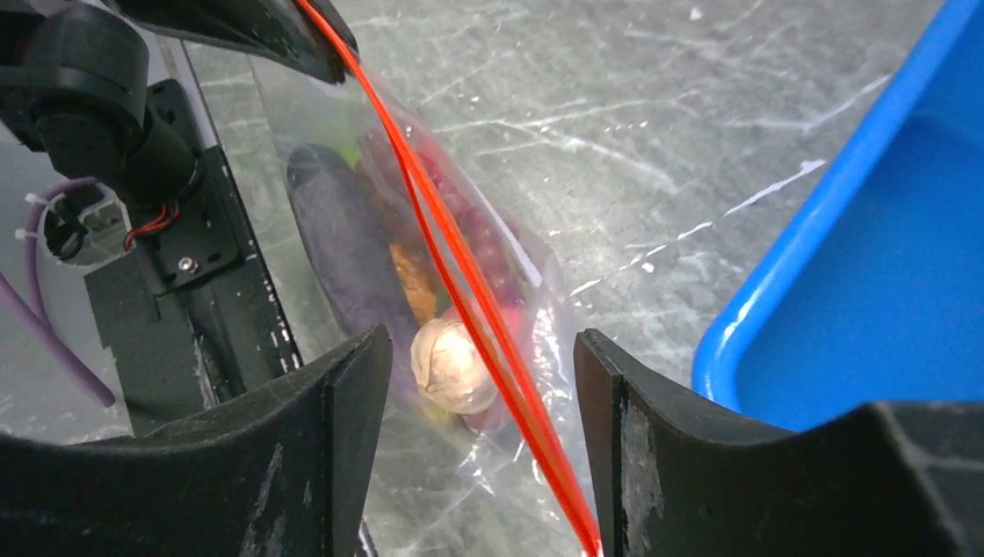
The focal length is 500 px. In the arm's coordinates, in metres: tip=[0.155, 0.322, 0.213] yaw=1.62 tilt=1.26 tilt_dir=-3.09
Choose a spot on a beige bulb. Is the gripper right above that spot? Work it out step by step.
Beige bulb: at (456, 383)
Where the gripper would land: (487, 359)
Gap right in the image ≈ -0.019 m
Gap up in the image ≈ 0.004 m
Image right, in the arm's axes = (cos(yaw), sin(yaw)) = (cos(1.62), sin(1.62)) = (-0.049, 0.999)
Image up, in the arm's axes = (-sin(yaw), cos(yaw)) = (-0.999, -0.049)
Move = gap right × image right + gap up × image up = -0.019 × (-0.049, 0.999) + 0.004 × (-0.999, -0.049) = (-0.003, -0.019) m
Goal = tip + move = (0.155, 0.322) + (-0.003, -0.019) = (0.152, 0.303) m
Length of the move = √((-0.003)² + (-0.019)²) = 0.019 m
Lined up (within 0.02 m)? 0.019 < 0.02, so yes
